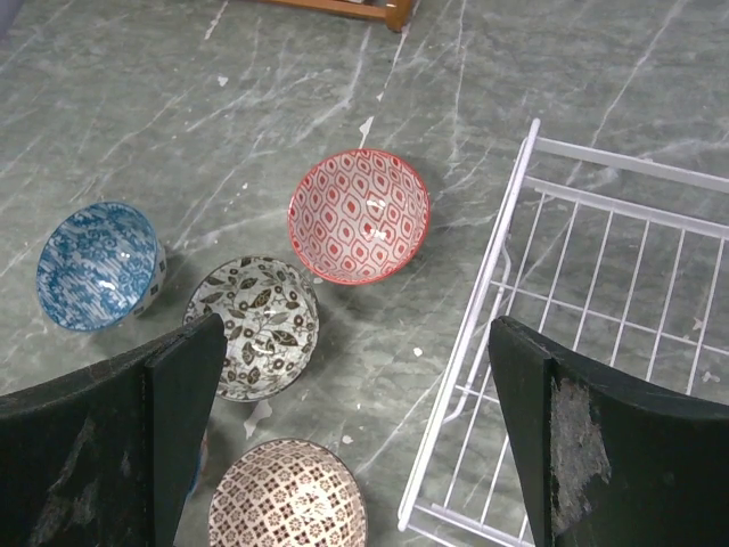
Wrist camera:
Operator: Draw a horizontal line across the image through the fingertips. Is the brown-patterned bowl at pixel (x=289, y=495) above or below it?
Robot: Below
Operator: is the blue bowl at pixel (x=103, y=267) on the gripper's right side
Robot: No
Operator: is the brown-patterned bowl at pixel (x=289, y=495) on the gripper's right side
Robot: No
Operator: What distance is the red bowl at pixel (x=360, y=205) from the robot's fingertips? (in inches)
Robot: 10.9 inches
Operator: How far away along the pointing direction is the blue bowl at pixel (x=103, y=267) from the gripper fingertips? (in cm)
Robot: 19.8 centimetres
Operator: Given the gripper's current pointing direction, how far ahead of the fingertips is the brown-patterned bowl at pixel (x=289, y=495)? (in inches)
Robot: 0.3 inches
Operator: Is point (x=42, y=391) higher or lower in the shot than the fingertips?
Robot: Lower
